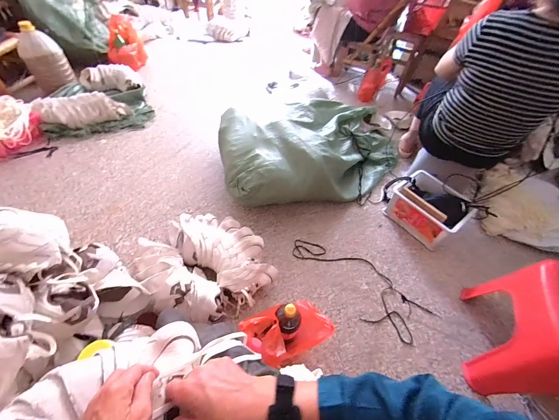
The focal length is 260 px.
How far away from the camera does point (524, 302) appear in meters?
0.75

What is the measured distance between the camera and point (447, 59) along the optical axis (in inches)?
40.85

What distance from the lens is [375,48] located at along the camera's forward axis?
1840 mm

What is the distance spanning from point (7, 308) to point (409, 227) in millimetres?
1247

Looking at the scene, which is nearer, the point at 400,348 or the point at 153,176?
the point at 400,348

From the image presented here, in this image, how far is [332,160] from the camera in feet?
3.61

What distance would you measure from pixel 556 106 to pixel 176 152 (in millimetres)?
1534

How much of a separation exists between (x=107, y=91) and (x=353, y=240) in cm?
162.8

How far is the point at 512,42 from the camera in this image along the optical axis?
33.06 inches

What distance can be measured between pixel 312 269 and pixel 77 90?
1.64 meters

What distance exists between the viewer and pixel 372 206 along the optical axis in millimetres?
1230

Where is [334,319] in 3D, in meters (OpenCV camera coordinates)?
(0.194, 0.385, 0.903)

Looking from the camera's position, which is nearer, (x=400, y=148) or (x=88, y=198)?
(x=88, y=198)

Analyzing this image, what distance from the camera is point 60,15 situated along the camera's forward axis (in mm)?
1509

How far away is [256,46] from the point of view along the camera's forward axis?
87.66 inches

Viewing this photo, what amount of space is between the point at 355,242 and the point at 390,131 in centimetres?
82.5

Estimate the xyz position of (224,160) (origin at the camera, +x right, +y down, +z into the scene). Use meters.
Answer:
(-0.231, -0.211, 1.090)

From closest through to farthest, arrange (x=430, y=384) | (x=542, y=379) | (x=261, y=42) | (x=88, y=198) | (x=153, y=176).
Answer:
(x=430, y=384)
(x=542, y=379)
(x=88, y=198)
(x=153, y=176)
(x=261, y=42)

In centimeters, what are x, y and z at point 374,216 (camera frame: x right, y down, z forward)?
(43.8, 3.2, 118.6)

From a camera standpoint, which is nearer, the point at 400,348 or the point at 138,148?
the point at 400,348

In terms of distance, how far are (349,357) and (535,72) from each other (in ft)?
3.59

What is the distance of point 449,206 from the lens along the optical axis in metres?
1.07

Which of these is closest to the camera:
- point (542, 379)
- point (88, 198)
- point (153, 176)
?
point (542, 379)
